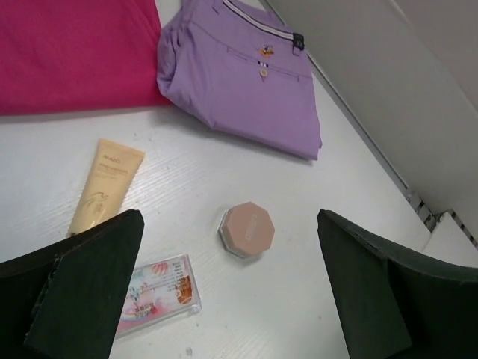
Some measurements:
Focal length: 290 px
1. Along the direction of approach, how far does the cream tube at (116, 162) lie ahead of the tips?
It's 14.6 centimeters.
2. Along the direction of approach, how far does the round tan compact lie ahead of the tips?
It's 9.7 centimeters.
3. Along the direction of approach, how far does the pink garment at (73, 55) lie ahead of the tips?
It's 24.7 centimeters.
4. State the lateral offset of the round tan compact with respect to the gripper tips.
1.3 centimeters to the right, roughly.
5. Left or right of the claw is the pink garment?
I'd say left.
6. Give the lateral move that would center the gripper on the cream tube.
13.5 centimeters to the left, approximately.
